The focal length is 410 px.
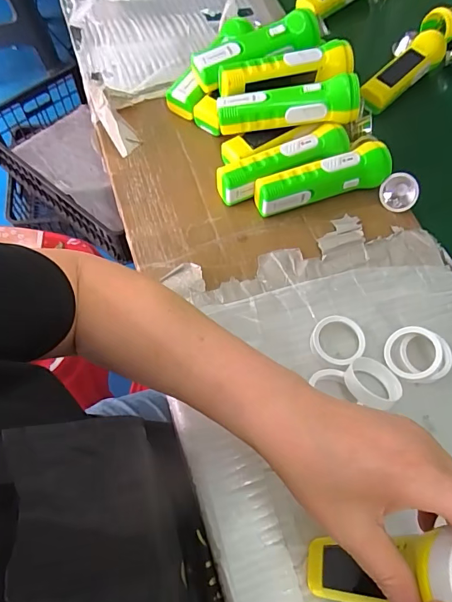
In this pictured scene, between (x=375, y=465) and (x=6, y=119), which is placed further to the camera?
(x=6, y=119)

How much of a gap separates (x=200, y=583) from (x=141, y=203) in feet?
1.29

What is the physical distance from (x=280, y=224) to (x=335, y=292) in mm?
106

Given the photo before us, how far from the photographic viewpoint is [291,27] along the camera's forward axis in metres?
0.49

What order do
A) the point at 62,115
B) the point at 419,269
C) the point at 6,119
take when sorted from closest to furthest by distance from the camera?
1. the point at 419,269
2. the point at 6,119
3. the point at 62,115

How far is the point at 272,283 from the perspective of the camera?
1.458ft

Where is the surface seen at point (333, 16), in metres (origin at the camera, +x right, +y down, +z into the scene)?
(0.164, -0.425, 0.647)

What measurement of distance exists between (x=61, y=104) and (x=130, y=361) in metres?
1.20

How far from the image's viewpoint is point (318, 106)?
0.46m

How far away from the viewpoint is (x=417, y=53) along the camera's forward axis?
0.55 meters

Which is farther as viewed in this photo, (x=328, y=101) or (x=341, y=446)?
(x=328, y=101)

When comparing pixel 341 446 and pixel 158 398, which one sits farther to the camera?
pixel 158 398

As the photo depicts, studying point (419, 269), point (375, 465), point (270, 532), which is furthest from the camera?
point (419, 269)

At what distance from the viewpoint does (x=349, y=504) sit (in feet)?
0.66

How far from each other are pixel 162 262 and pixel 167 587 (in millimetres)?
303

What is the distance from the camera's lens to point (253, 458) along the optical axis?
352mm

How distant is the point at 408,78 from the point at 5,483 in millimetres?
618

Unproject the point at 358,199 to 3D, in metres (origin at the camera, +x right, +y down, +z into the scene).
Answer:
(0.159, -0.120, 0.492)

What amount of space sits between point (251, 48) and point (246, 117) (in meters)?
0.10

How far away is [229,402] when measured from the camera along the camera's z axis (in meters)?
0.24

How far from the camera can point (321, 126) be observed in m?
0.48

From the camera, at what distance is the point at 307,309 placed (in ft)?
1.40

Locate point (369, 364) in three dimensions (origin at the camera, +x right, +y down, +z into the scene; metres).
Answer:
(0.137, 0.061, 0.380)
